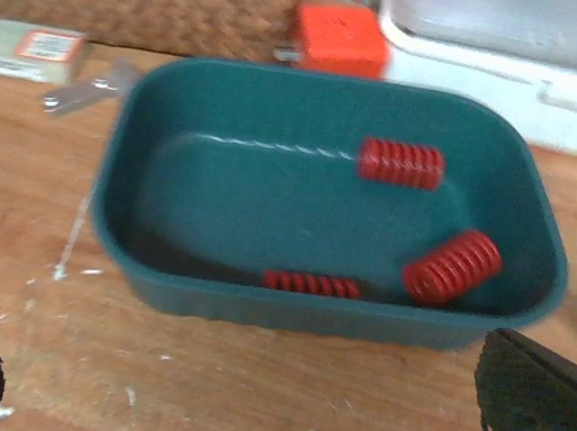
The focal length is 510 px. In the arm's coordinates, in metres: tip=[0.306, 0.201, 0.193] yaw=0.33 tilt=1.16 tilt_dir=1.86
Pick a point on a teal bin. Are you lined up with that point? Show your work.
Teal bin: at (230, 183)
Where the gripper would land if lowered straight down: below the picture
Gap right in the picture: about 0.008 m
Gap up in the picture: about 0.183 m
Picture right, in the arm's axes = (cos(yaw), sin(yaw)) = (cos(0.33), sin(0.33)) = (0.946, 0.324)
Picture up, in the arm's axes = (-sin(yaw), cos(yaw)) = (-0.324, 0.946)
Move = gap right * picture right + gap up * picture up = 0.008 * (0.946, 0.324) + 0.183 * (-0.324, 0.946) = (-0.052, 0.176) m
Goal = tip + move = (0.306, 0.201) + (-0.052, 0.176) = (0.254, 0.377) m
Length of the move = sqrt((-0.052)^2 + 0.176^2) = 0.184 m
Lined up (within 0.02 m)? 0.184 >= 0.02, so no
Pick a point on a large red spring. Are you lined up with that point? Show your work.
Large red spring: at (344, 286)
Where the gripper would land if lowered straight down: below the picture
Gap right in the picture: about 0.070 m
Gap up in the picture: about 0.097 m
Picture right, in the arm's axes = (cos(yaw), sin(yaw)) = (cos(0.33), sin(0.33)) = (0.946, 0.324)
Picture up, in the arm's axes = (-sin(yaw), cos(yaw)) = (-0.324, 0.946)
Move = gap right * picture right + gap up * picture up = 0.070 * (0.946, 0.324) + 0.097 * (-0.324, 0.946) = (0.035, 0.114) m
Goal = tip + move = (0.306, 0.201) + (0.035, 0.114) = (0.341, 0.315) m
Length of the move = sqrt(0.035^2 + 0.114^2) = 0.119 m
Lined up (within 0.02 m)? 0.119 >= 0.02, so no
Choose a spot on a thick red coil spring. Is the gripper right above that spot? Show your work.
Thick red coil spring: at (466, 260)
Where the gripper would land if lowered straight down: below the picture
Gap right in the picture: about 0.143 m
Gap up in the picture: about 0.116 m
Picture right, in the arm's axes = (cos(yaw), sin(yaw)) = (cos(0.33), sin(0.33)) = (0.946, 0.324)
Picture up, in the arm's axes = (-sin(yaw), cos(yaw)) = (-0.324, 0.946)
Move = gap right * picture right + gap up * picture up = 0.143 * (0.946, 0.324) + 0.116 * (-0.324, 0.946) = (0.098, 0.156) m
Goal = tip + move = (0.306, 0.201) + (0.098, 0.156) = (0.404, 0.357) m
Length of the move = sqrt(0.098^2 + 0.156^2) = 0.184 m
Lined up (within 0.02 m)? 0.184 >= 0.02, so no
